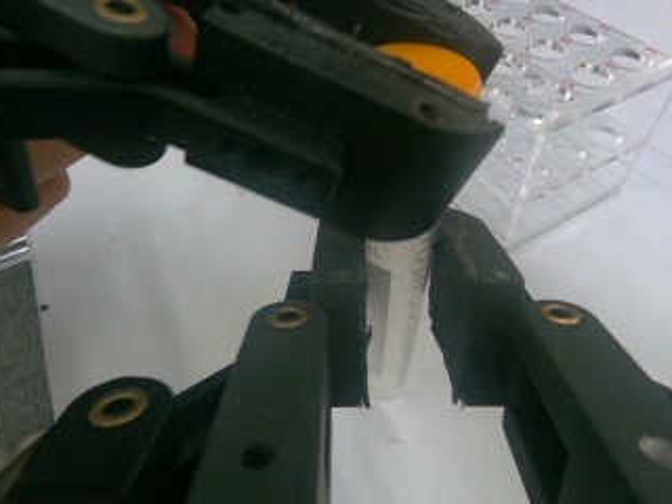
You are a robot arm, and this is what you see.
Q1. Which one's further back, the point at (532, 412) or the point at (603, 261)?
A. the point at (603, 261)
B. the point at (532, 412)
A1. A.

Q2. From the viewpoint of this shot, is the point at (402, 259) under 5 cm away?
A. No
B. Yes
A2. A.

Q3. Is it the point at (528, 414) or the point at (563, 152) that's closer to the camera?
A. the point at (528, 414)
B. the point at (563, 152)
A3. A.

